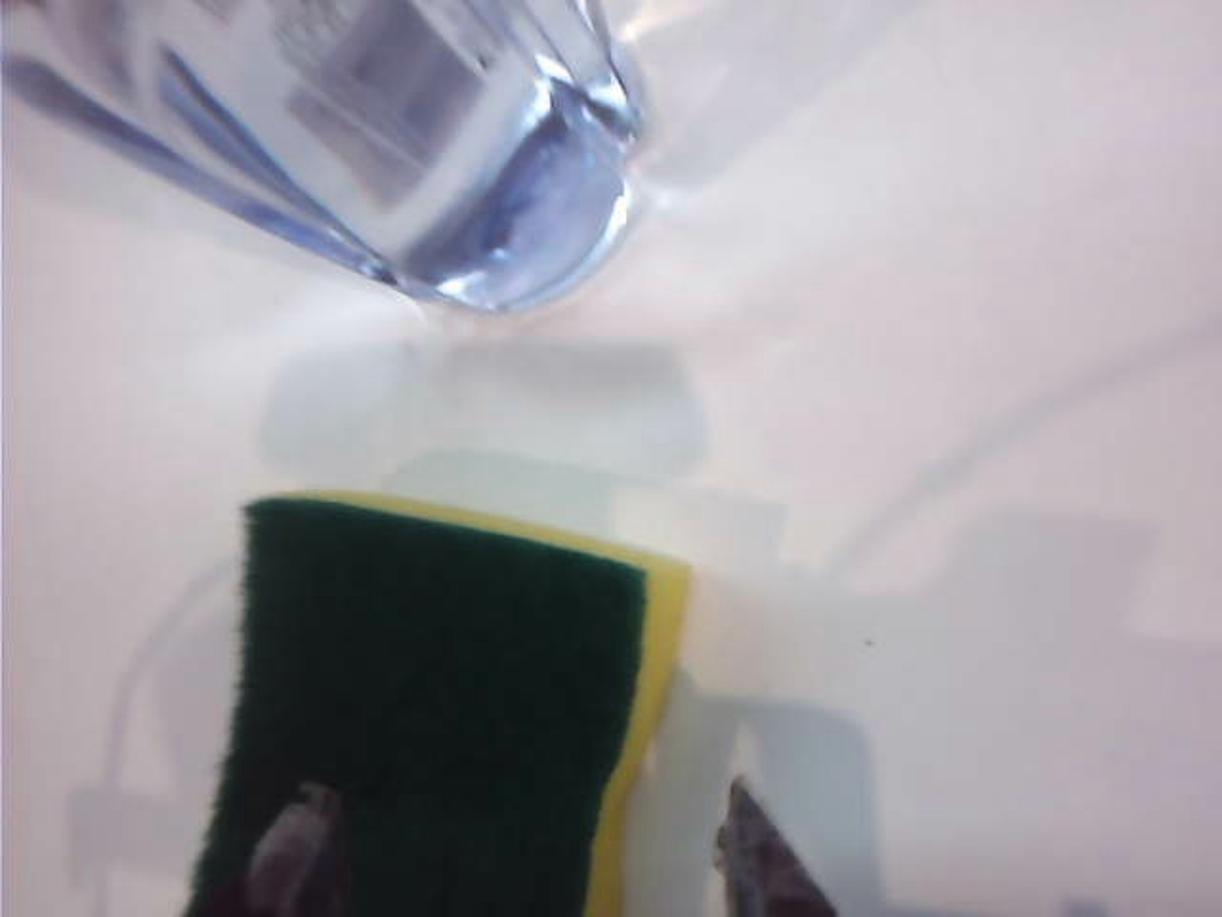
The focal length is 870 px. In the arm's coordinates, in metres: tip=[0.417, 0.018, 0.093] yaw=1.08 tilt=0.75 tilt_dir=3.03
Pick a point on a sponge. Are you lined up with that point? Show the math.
Sponge: at (442, 705)
Going straight down, the gripper lands at: (638, 741)
Error right in the picture ≈ -0.030 m
Error up in the picture ≈ 0.003 m
Picture right, in the arm's axes = (cos(yaw), sin(yaw)) = (cos(1.08), sin(1.08)) = (0.471, 0.882)
Picture up, in the arm's axes = (-sin(yaw), cos(yaw)) = (-0.882, 0.471)
Move = error right · picture right + error up · picture up = -0.030 · (0.471, 0.882) + 0.003 · (-0.882, 0.471) = (-0.017, -0.025) m
Target = tip + move = (0.417, 0.018) + (-0.017, -0.025) = (0.400, -0.007) m
Distance to move = √((-0.017)² + (-0.025)²) = 0.030 m
Lined up (within 0.02 m)? 0.030 ≥ 0.02, so no
